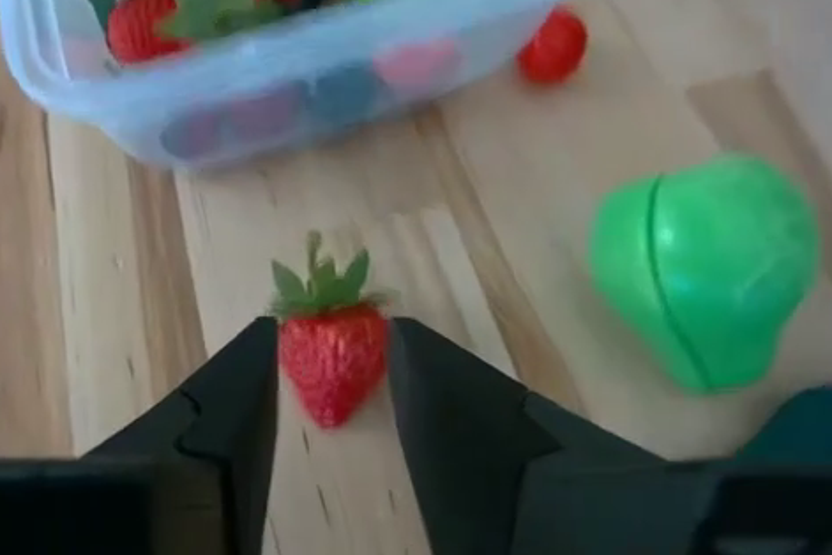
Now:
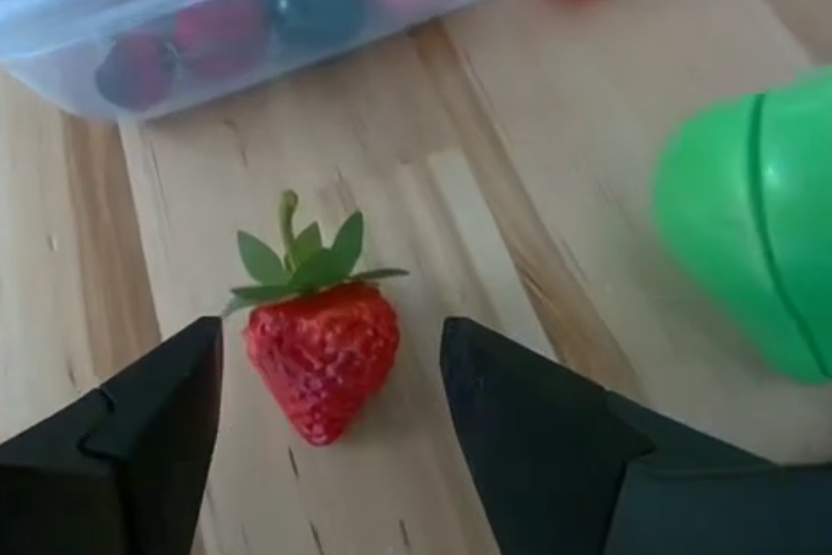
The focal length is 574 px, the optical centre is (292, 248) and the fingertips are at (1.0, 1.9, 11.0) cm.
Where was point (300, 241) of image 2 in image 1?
[321, 271]
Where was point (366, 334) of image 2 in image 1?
[367, 342]
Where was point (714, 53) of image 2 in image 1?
[646, 137]
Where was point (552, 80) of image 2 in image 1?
[520, 153]
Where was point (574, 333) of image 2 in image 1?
[529, 349]
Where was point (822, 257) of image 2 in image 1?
[698, 297]
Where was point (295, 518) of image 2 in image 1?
[307, 484]
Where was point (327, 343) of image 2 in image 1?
[339, 348]
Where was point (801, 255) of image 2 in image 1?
[683, 295]
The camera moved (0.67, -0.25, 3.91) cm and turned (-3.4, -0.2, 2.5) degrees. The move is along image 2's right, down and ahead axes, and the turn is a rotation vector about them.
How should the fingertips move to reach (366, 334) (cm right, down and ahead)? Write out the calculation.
In image 1: (367, 342)
Lens distortion: small
With the camera's turn undone = (367, 342) rotated by (3.4, 0.2, -2.5) degrees = (372, 304)
Shift in y = 304 - 334 = -30 px
Pixels from centre = 304 - 248 = 56 px
Depth = (focal length · move down - pixels from centre · move ahead) / shift = (574 · (-0.25) - 56 · 3.91) / (-30) = (-143.5 - 218.96) / (-30) = -362.46 / (-30) = 12.1 cm
Right of the camera = (x - centre x) · depth / focal length = (366 - 292) · 12.1 / 574 = 1.6 cm
Down from the camera = (y - centre y) · depth / focal length = (334 - 248) · 12.1 / 574 = 1.8 cm
From the fingertips = (right, down, depth) - fingertips = (1.6, 1.8, 12.1) - (1.0, 1.9, 11.0) = (0.6, -0.1, 1.1) cm
Between the fingers? maybe
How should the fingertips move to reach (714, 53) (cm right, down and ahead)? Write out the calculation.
In image 1: (646, 137)
Lens distortion: small
With the camera's turn undone = (646, 137) rotated by (3.4, 0.2, -2.5) degrees = (648, 85)
Shift in x = 648 - 714 = -66 px
Pixels from centre = 648 - 292 = 356 px
Depth = (focal length · move right - pixels from centre · move ahead) / shift = (574 · 0.67 - 356 · 3.91) / (-66) = (384.58 - 1391.96) / (-66) = -1007.38 / (-66) = 15.3 cm
Right of the camera = (x - centre x) · depth / focal length = (714 - 292) · 15.3 / 574 = 11.2 cm
Down from the camera = (y - centre y) · depth / focal length = (53 - 248) · 15.3 / 574 = -5.2 cm
From the fingertips = (right, down, depth) - fingertips = (11.2, -5.2, 15.3) - (1.0, 1.9, 11.0) = (10.2, -7.1, 4.3) cm
Between the fingers? no
